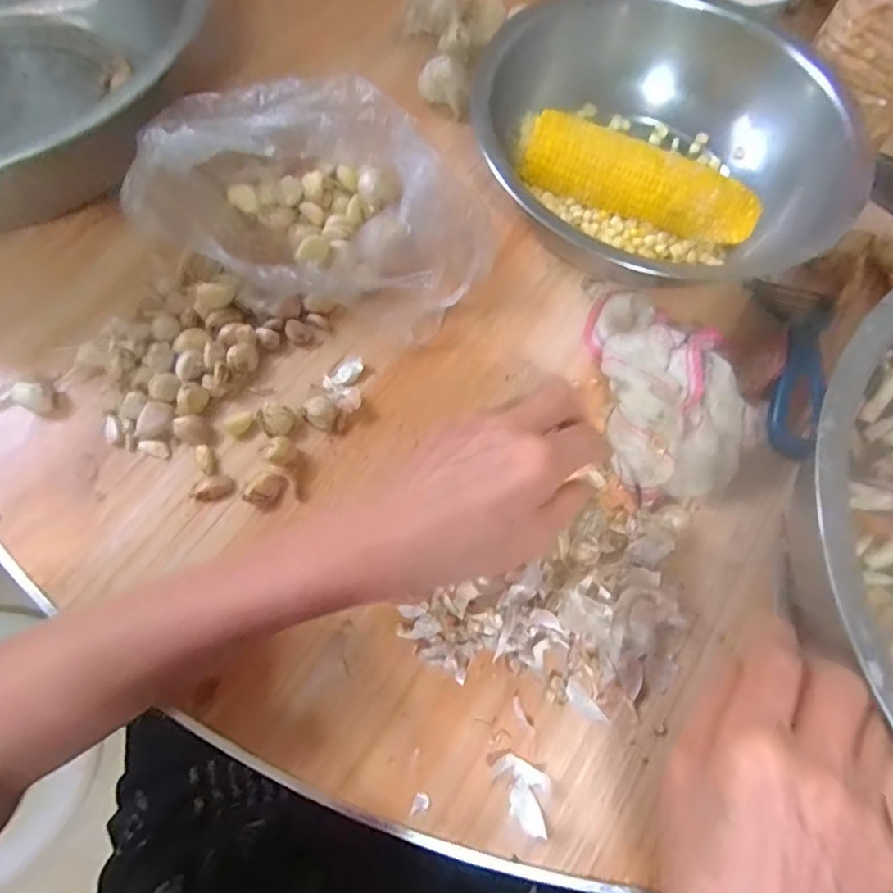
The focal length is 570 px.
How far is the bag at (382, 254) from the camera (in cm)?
40.4
